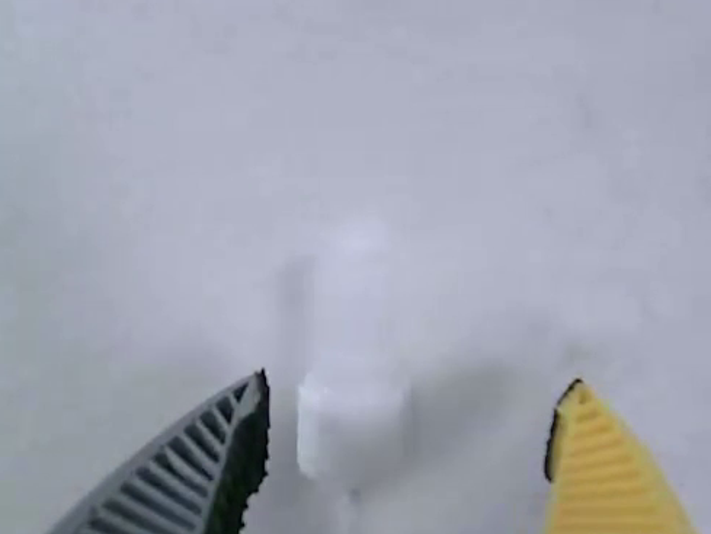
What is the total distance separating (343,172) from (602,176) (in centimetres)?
4.4

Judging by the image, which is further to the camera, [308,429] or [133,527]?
[308,429]

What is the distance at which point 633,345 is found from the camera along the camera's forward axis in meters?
0.122

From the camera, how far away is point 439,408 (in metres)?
0.129

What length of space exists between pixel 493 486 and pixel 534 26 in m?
0.086

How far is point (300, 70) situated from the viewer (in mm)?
115

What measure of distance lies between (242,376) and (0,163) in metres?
0.061

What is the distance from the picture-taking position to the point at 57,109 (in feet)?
0.392

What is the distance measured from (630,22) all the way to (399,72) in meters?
0.037

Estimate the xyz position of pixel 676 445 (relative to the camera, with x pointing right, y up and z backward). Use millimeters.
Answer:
(61, -34, -126)

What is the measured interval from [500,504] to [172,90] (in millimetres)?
102

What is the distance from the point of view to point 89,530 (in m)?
0.086

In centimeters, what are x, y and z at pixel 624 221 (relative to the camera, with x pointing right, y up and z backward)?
(4.6, 0.8, -11.6)

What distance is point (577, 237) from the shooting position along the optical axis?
0.118m

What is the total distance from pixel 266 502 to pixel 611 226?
88 millimetres

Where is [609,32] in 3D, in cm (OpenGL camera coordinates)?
(4.1, 3.8, -11.0)

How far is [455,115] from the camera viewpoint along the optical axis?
0.115 m

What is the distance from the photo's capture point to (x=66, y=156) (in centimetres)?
12.2

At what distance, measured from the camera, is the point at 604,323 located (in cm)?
12.1

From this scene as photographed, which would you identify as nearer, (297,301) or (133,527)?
(133,527)
